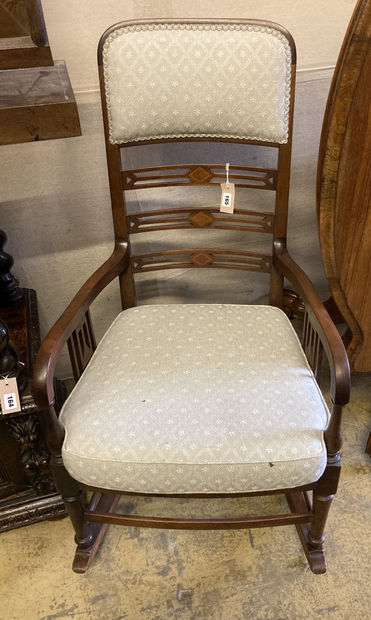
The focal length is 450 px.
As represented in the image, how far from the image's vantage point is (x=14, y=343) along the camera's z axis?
1265 millimetres

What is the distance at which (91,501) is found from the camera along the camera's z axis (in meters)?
1.23

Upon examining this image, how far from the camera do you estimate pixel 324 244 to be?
125cm

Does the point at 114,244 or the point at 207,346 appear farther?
the point at 114,244

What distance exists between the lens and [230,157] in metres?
1.42

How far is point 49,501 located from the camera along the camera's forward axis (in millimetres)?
1279

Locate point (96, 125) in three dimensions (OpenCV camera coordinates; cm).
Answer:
(-25, -52, 128)

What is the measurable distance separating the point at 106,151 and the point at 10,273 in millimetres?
511

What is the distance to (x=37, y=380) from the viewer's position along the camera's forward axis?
858 millimetres

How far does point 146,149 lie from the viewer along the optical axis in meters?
1.34

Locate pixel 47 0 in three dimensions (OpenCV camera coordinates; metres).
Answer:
(-0.34, -0.75, 1.09)

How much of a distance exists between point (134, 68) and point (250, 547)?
4.11ft

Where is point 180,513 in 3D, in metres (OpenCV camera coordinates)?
(-0.01, 0.60, 1.32)

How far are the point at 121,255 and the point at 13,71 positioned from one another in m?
0.50

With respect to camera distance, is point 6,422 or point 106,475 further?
point 6,422

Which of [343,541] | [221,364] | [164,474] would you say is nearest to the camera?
[164,474]

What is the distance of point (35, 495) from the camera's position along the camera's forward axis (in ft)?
4.19

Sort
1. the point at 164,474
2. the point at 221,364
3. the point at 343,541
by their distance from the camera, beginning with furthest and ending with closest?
the point at 343,541 → the point at 221,364 → the point at 164,474

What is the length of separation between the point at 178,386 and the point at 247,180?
31.5 inches

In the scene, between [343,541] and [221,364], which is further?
[343,541]

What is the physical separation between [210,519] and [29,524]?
623mm

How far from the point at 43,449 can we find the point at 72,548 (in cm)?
30

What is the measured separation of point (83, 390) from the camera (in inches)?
39.1
